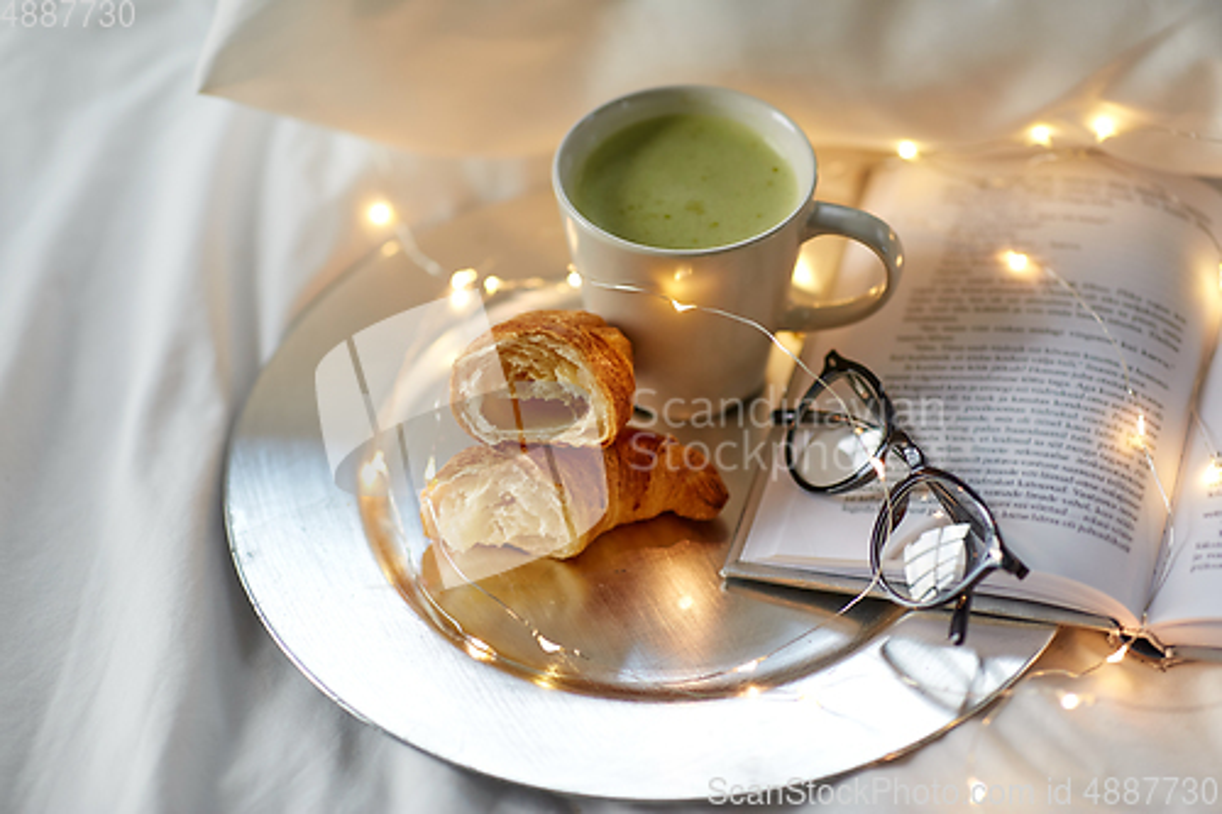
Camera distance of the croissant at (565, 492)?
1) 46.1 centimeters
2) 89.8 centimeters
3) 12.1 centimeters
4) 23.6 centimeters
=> 1) 46.1 centimeters
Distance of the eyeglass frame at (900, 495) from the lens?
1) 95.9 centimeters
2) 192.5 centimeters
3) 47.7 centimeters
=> 3) 47.7 centimeters
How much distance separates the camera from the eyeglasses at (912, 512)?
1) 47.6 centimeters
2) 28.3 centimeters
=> 1) 47.6 centimeters
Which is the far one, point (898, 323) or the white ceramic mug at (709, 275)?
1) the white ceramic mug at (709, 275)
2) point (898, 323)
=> 2) point (898, 323)
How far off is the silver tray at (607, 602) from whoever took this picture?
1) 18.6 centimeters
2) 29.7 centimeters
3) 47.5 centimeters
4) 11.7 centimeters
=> 3) 47.5 centimeters
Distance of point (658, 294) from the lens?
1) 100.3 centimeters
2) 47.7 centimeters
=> 2) 47.7 centimeters
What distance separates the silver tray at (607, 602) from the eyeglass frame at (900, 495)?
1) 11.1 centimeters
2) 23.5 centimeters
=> 1) 11.1 centimeters
